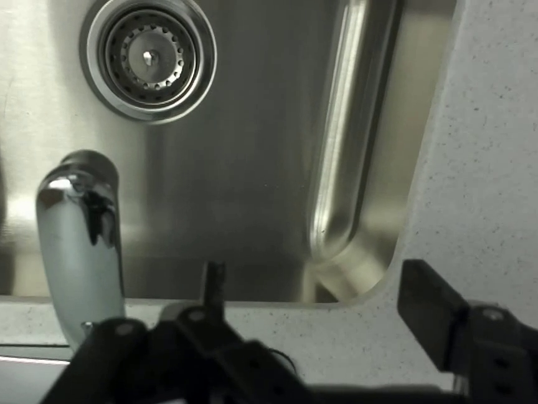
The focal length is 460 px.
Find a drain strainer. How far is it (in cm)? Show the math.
Pixel: (151, 47)
Edges: (84, 60), (214, 60)
Size in the image = 214 - 84 = 130 px
Real size ≈ 11.7 cm
Depth = focal length · real size / size in the image = 460 · 11.7 / 130 = 41.4 cm
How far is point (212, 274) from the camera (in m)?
0.150
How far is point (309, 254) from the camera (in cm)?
46.3
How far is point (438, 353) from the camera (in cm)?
13.6
